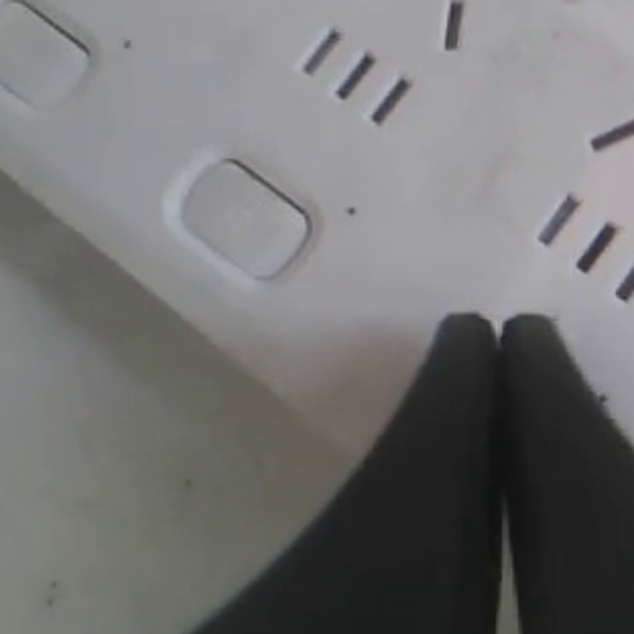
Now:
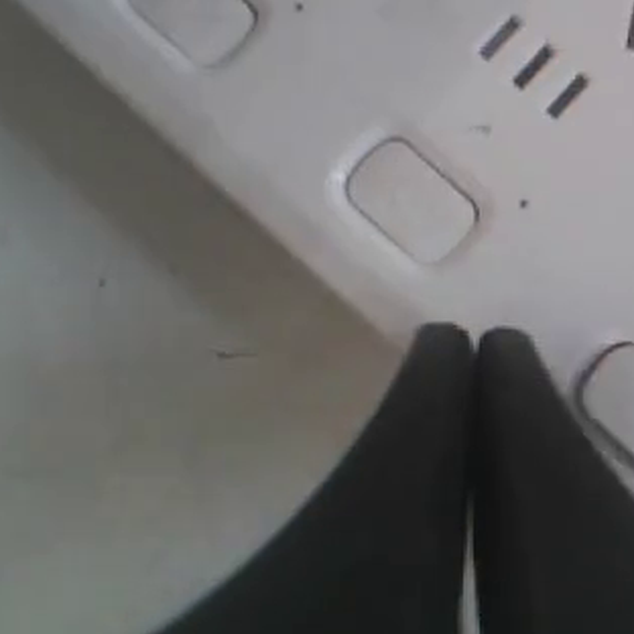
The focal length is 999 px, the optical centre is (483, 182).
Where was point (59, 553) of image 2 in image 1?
out of view
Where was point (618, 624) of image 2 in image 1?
on the gripper
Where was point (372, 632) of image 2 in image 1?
on the gripper
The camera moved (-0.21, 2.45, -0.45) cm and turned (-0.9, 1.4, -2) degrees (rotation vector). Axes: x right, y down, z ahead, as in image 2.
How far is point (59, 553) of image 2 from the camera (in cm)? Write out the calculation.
Match in image 1: out of view, so can't triangulate
Depth by eye ≈ 15.5 cm
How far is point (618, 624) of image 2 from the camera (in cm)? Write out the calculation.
Match in image 1: it moves with the camera, so can't triangulate
Depth by eye ≈ 6.9 cm
